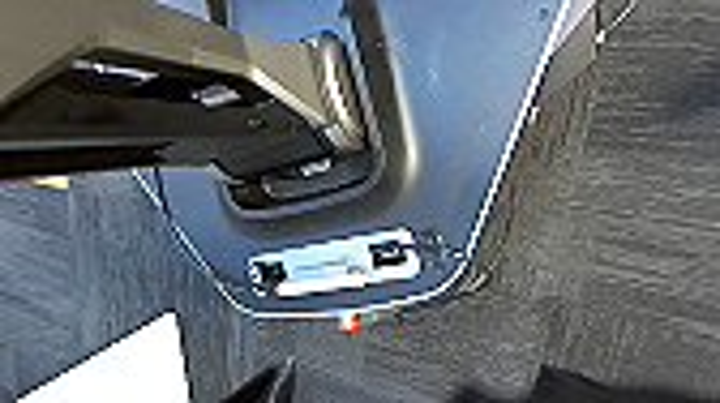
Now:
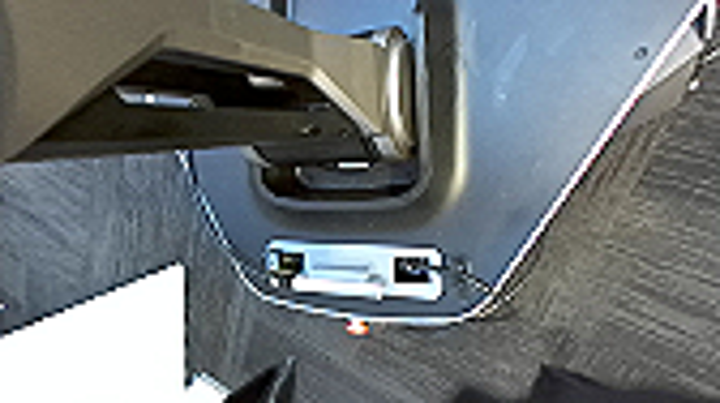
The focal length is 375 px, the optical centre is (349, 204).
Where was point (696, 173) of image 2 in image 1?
[636, 125]
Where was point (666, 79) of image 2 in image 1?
[572, 33]
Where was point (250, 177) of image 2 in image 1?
[220, 198]
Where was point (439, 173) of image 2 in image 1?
[392, 156]
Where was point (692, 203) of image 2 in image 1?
[638, 152]
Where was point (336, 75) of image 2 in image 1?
[273, 72]
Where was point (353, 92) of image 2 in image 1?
[293, 87]
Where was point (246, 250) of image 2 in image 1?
[228, 271]
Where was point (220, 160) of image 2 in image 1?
[190, 188]
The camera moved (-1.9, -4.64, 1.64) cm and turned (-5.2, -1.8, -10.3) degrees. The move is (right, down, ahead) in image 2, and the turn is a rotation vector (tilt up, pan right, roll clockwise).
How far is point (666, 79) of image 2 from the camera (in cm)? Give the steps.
Same point in image 1: (572, 33)
Lens distortion: small
Corrected for the turn = (572, 33) rotated by (5.2, 1.8, 10.3) degrees = (630, 33)
Parallax in y = 33 - 79 = -46 px
Pixels from centre = 33 - 204 = -171 px
Depth = (focal length × move down - pixels from centre × move ahead) / parallax = (375 × (-4.64) - (-171) × 1.64) / (-46) = (-1740 - (-280.44)) / (-46) = -1459.56 / (-46) = 31.7 cm
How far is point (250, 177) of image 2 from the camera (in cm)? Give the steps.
Same point in image 1: (220, 198)
Lens distortion: small
Corrected for the turn = (220, 198) rotated by (5.2, 1.8, 10.3) degrees = (238, 142)
Parallax in y = 142 - 177 = -35 px
Pixels from centre = 142 - 204 = -62 px
Depth = (focal length × move down - pixels from centre × move ahead) / parallax = (375 × (-4.64) - (-62) × 1.64) / (-35) = (-1740 - (-101.68)) / (-35) = -1638.32 / (-35) = 46.8 cm
